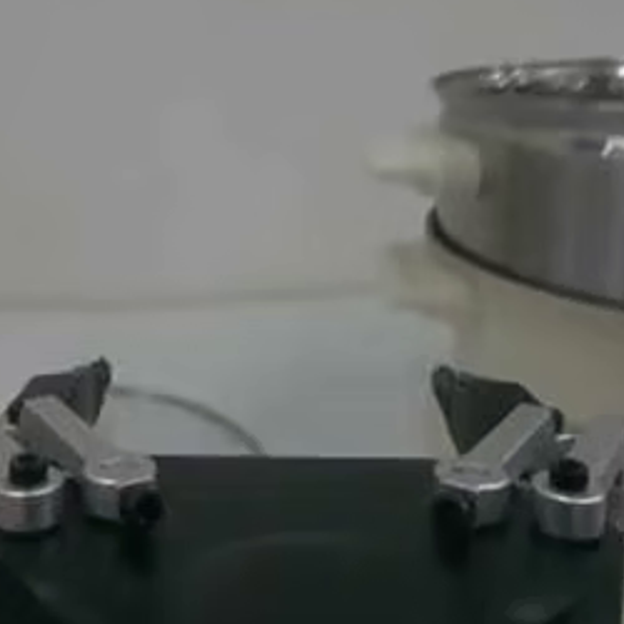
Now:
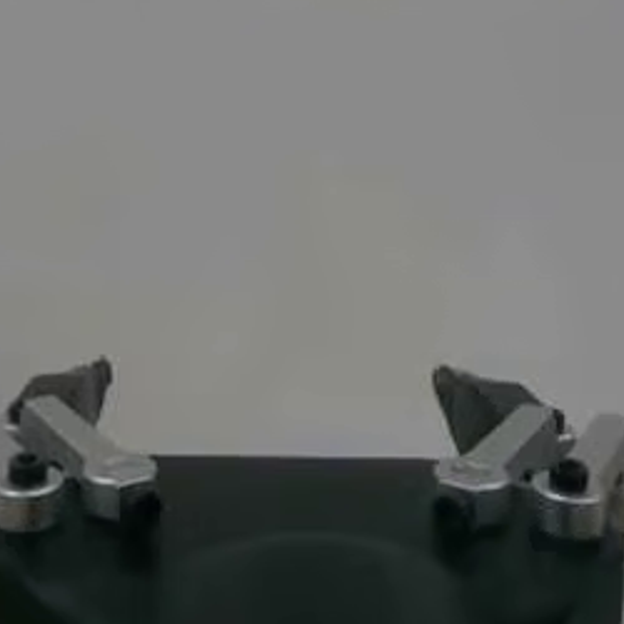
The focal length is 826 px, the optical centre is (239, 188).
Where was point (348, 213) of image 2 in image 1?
[147, 19]
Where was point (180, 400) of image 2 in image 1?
out of view
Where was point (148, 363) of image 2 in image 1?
out of view
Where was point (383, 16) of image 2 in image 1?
out of view
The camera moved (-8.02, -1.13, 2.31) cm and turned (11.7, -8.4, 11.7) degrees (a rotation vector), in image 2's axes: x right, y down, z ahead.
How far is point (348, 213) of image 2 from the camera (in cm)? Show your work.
In image 1: (147, 19)
Lens distortion: small
Corrected for the turn = (147, 19) rotated by (-11.7, 8.4, -11.7) degrees = (254, 199)
Disparity in x = 254 − 348 = -94 px
Pixels from centre = 254 − 239 = 15 px
Depth = (focal length × move right − pixels from centre × move ahead) ÷ disparity = (826 × (-8.02) − 15 × 2.31) ÷ (-94) = (-6624.52 − 34.65) ÷ (-94) = -6659.17 ÷ (-94) = 70.8 cm
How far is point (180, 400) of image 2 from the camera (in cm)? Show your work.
In image 1: out of view, so can't triangulate
Depth ≈ 74.6 cm
